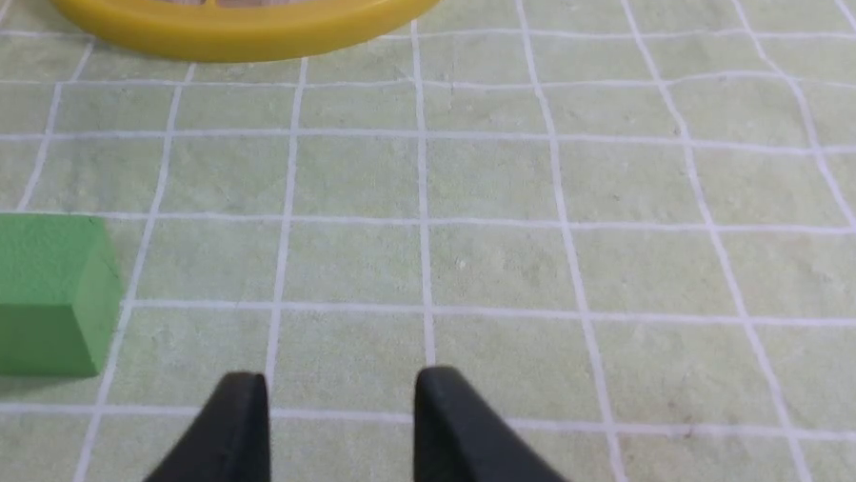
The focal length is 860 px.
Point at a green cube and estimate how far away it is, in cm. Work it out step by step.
Location: (38, 291)
Edges: (35, 375), (40, 214)
Apparent span = √((40 - 35)² + (375 - 214)²) = 161 px
True span ≈ 4.8 cm
Depth = focal length × true span / apparent span = 860 × 4.8 / 161 = 25.6 cm
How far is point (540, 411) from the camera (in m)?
0.248
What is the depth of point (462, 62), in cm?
37.1
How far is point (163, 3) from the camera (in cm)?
38.3
